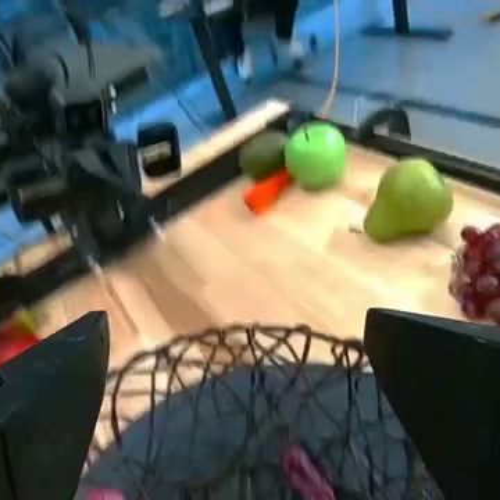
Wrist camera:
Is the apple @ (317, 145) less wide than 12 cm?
Yes
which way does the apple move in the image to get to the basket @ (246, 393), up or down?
down
